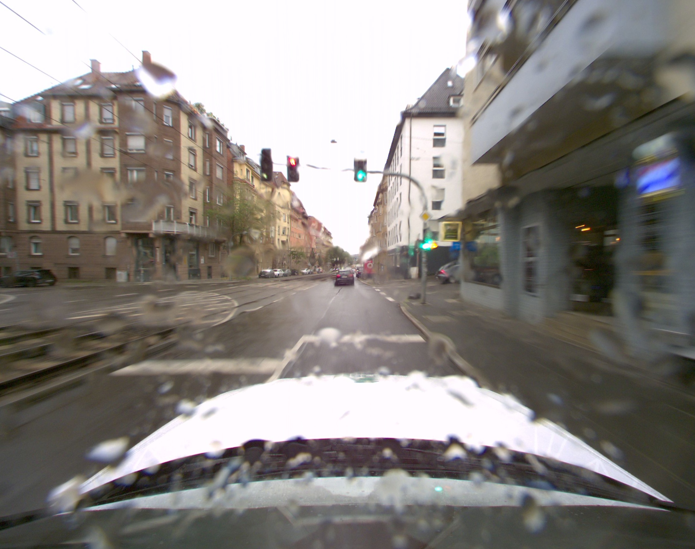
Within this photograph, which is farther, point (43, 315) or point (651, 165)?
point (43, 315)

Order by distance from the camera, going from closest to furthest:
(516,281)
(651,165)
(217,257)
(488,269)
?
(651,165) → (516,281) → (488,269) → (217,257)

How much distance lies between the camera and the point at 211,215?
105ft

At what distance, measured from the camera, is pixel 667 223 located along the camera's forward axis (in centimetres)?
342

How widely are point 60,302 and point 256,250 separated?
3697cm

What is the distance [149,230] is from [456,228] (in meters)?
28.1

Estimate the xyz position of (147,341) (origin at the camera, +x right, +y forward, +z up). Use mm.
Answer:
(-4300, 6018, -1422)

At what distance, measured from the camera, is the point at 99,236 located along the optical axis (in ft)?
91.3

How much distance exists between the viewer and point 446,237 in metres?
11.4

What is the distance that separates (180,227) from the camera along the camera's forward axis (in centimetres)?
2765

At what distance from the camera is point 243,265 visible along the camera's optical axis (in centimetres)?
4478

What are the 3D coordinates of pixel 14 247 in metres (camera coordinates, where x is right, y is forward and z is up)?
(-33.50, 28.30, 2.69)

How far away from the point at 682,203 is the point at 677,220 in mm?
201

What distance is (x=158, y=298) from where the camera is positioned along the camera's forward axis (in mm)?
14635

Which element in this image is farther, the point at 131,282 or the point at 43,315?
the point at 131,282

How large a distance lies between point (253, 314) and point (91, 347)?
13.8 feet

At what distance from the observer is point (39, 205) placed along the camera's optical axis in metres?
28.0

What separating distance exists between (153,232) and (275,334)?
87.0ft

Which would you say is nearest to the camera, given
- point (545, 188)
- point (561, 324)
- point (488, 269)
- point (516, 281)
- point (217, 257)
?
point (561, 324)

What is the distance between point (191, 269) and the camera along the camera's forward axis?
30.9 meters

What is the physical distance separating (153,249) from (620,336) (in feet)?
109

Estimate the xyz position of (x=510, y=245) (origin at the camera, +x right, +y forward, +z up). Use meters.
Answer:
(4.47, 7.45, 0.80)
